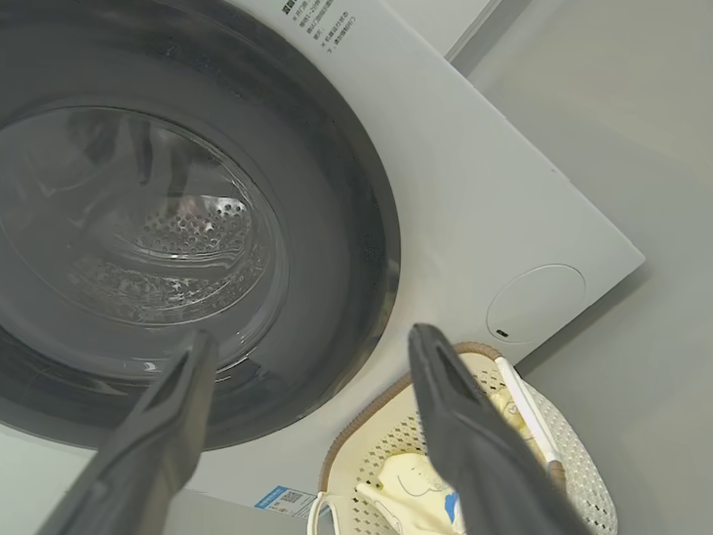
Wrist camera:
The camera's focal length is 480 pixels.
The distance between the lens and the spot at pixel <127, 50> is 0.301 m.
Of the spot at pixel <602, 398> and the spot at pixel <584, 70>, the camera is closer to the spot at pixel <602, 398>.
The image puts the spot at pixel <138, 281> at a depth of 0.481 m.
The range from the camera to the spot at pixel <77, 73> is 0.313 m.
